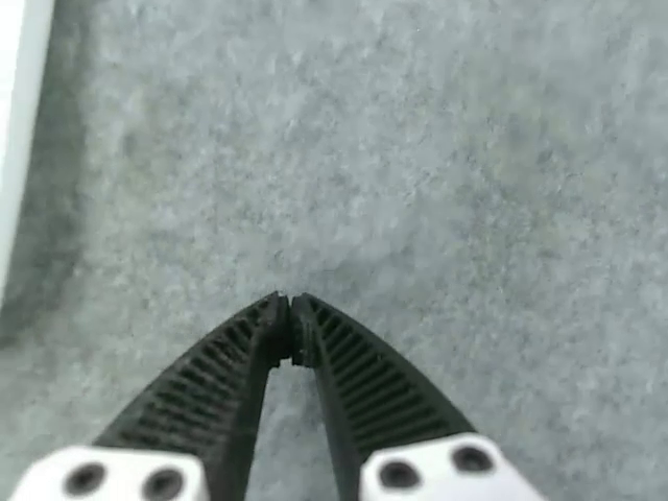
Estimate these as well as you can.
Question: What's the camera's distance to point (x=414, y=34)? Roughly is fine.
Answer: around 159 mm

Question: 300 mm — is point (x=472, y=387) closer than that to the camera?
Answer: yes

Question: Distance, point (x=173, y=397) to point (x=232, y=308)? Roughly is fine.
Answer: around 46 mm

